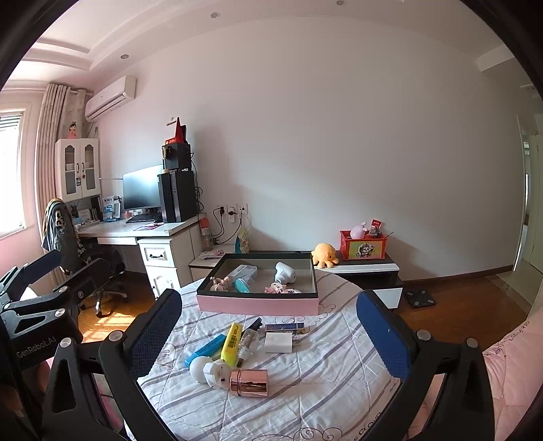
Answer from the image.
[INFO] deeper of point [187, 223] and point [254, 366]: point [187, 223]
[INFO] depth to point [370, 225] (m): 1.5
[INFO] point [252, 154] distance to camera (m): 1.5
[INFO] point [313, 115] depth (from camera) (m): 1.4
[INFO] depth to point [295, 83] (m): 1.3
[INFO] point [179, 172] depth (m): 1.4
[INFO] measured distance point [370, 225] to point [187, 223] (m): 1.4
